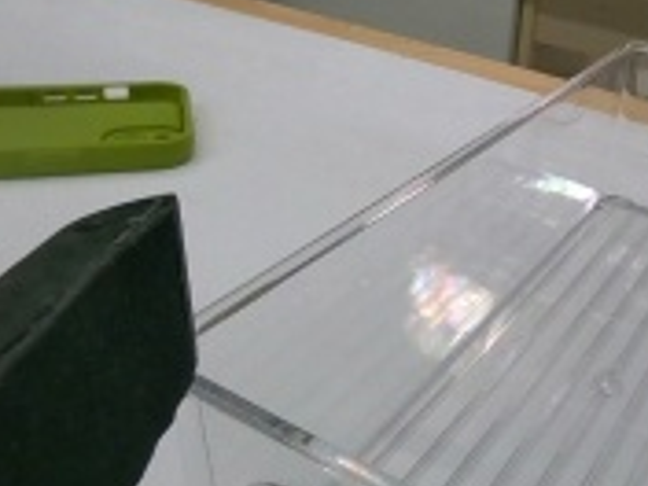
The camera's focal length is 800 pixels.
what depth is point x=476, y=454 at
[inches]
8.6 inches
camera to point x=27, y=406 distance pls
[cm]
7.0 centimetres
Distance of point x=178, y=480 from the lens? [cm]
21.5 centimetres
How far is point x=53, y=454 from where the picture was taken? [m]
0.074 metres
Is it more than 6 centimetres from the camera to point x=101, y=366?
Yes
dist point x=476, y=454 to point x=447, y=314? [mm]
44 millimetres
